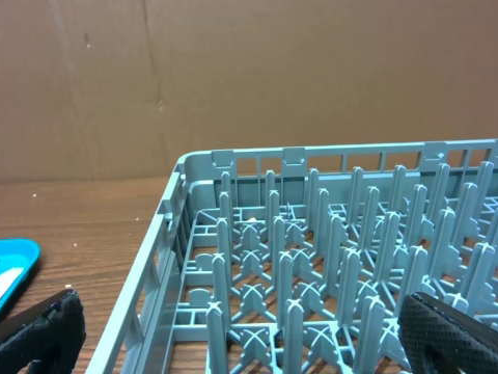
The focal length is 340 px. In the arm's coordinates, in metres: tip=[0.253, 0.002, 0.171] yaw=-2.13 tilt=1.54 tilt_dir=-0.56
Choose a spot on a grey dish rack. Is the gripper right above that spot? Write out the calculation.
Grey dish rack: pixel (267, 289)
Going straight down, the gripper lands: below the image
Gap right in the image ~ 0.018 m
Gap up in the image ~ 0.190 m
Image right, in the arm's axes = (cos(yaw), sin(yaw)) = (cos(-2.13), sin(-2.13)) = (-0.531, -0.848)
Image up, in the arm's axes = (-sin(yaw), cos(yaw)) = (0.848, -0.531)
Move = gap right * image right + gap up * image up = 0.018 * (-0.531, -0.848) + 0.190 * (0.848, -0.531) = (0.152, -0.116) m
Target = tip + move = (0.253, 0.002) + (0.152, -0.116) = (0.405, -0.114) m
Distance to move = sqrt(0.152**2 + (-0.116)**2) = 0.191 m
Lined up (within 0.02 m)? 0.191 >= 0.02, so no
